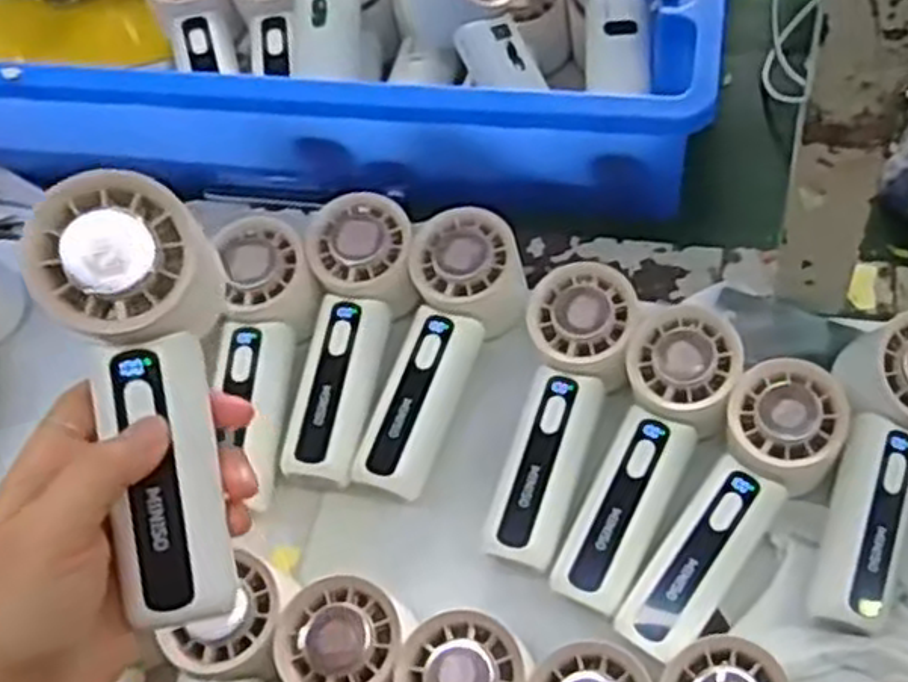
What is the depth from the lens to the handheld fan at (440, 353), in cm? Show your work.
Opposite edges: (485, 209), (408, 501)
Real span across the line of sight ~ 15.9 cm
Span in pixels = sqrt((485 - 408)**2 + (501 - 209)**2) = 302 px
Focal length ~ 980 px
Distance = focal length * real span / span in pixels = 980 * 15.9 / 302 = 51.6 cm
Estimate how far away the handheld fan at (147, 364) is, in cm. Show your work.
Opposite edges: (92, 171), (228, 618)
Real span across the line of sight ~ 17.0 cm
Span in pixels = sqrt((228 - 92)**2 + (618 - 171)**2) = 467 px
Distance = focal length * real span / span in pixels = 980 * 17.0 / 467 = 35.7 cm
